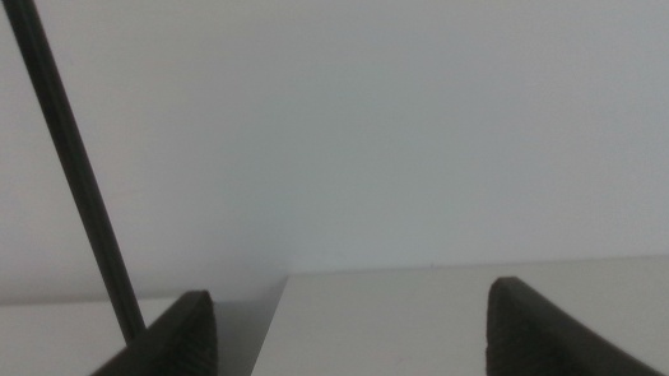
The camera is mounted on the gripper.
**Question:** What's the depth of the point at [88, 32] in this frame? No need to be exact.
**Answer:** Somewhere near 60 cm.

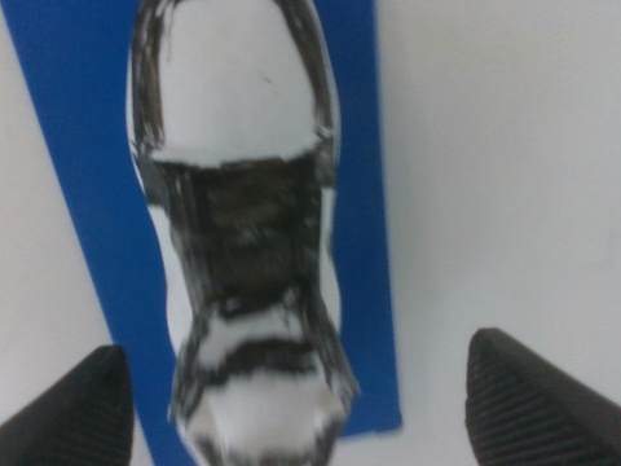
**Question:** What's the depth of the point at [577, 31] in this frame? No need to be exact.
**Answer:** Somewhere near 17 cm.

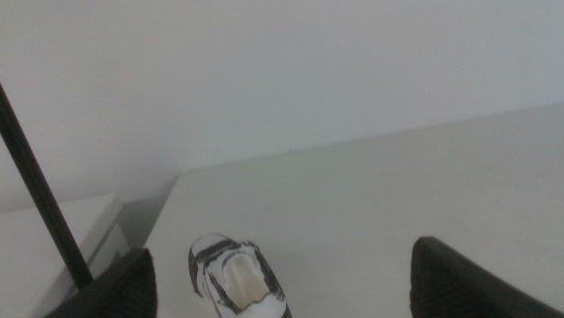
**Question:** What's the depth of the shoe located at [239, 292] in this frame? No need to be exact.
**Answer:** Somewhere near 30 cm.

